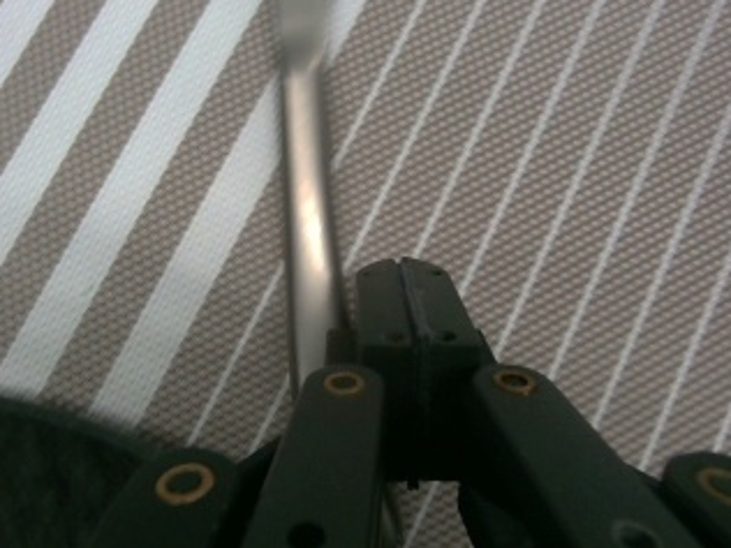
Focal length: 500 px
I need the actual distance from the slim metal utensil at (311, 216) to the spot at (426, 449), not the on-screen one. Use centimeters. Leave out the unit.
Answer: 5.5
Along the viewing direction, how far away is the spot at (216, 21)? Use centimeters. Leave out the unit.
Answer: 11.8
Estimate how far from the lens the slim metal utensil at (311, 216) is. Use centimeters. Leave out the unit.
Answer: 11.0
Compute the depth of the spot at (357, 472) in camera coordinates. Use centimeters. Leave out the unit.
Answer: 5.5
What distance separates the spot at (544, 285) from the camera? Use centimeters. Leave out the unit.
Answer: 11.3
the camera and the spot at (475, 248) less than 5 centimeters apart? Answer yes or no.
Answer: no
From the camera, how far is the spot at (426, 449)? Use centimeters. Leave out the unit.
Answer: 8.0
